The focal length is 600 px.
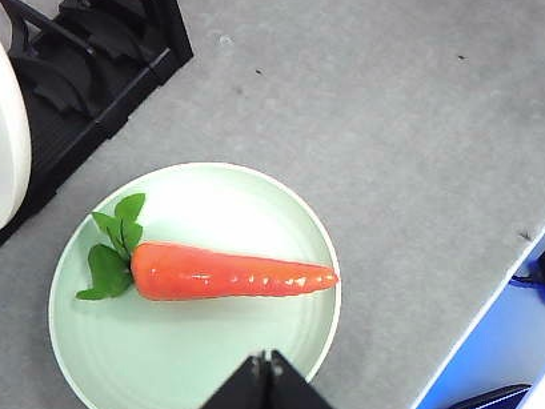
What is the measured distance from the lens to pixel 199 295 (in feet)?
1.31

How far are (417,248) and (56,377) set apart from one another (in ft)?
0.89

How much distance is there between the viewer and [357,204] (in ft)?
1.49

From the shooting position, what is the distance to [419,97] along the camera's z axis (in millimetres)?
492

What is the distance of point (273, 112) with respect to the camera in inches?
19.59

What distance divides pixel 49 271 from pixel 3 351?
6.6 cm

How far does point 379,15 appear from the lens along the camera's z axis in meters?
0.53

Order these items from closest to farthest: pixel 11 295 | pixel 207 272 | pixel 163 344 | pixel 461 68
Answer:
pixel 207 272, pixel 163 344, pixel 11 295, pixel 461 68

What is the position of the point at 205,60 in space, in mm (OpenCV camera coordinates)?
(-57, -123, 527)

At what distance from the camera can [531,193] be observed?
0.45 metres

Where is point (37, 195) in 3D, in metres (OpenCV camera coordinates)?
(-0.182, -0.007, 0.470)

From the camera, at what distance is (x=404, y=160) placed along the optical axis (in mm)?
468

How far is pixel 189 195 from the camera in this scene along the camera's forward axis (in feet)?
1.50

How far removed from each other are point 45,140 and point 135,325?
0.571 ft

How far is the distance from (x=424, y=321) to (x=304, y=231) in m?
0.10

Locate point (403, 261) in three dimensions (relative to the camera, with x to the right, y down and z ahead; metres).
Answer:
(0.093, 0.041, 0.431)

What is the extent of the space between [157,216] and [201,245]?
4.3cm

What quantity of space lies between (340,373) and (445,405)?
2.698 feet

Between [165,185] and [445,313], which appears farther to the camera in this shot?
[165,185]

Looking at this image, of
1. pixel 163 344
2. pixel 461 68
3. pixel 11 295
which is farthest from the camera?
pixel 461 68

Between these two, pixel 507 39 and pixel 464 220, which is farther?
pixel 507 39

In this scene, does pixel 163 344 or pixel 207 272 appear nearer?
pixel 207 272

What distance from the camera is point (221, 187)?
1.487 ft
